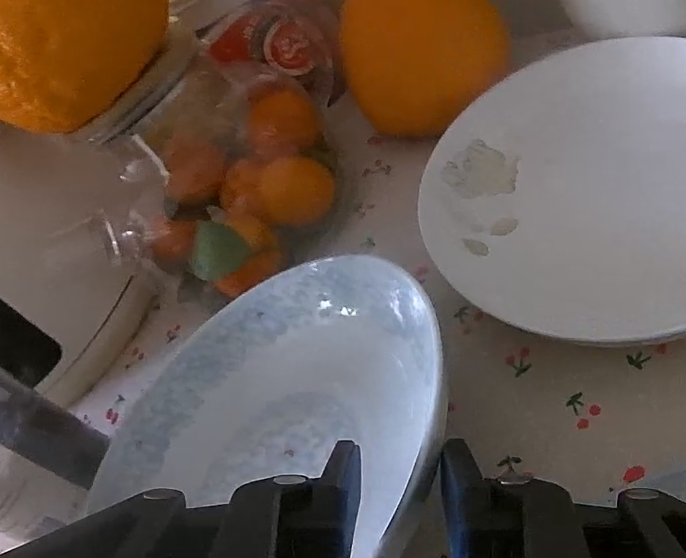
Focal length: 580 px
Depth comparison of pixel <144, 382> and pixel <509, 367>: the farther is pixel <144, 382>.
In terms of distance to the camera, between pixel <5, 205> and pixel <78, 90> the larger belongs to pixel <5, 205>.
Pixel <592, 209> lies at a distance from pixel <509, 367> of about 80mm.
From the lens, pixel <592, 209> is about 232mm away.
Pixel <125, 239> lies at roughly 274mm from the camera.
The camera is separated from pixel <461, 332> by 229mm.
